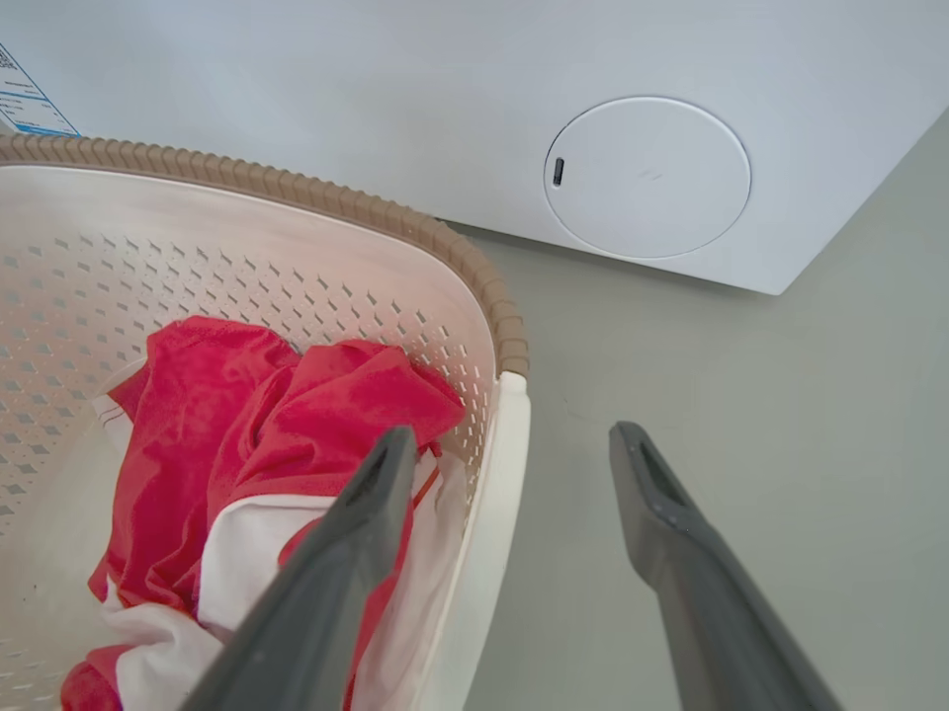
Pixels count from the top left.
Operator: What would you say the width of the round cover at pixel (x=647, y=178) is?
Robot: approximately 9.8 centimetres
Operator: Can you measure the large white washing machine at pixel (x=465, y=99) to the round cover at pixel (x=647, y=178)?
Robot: approximately 9.5 centimetres
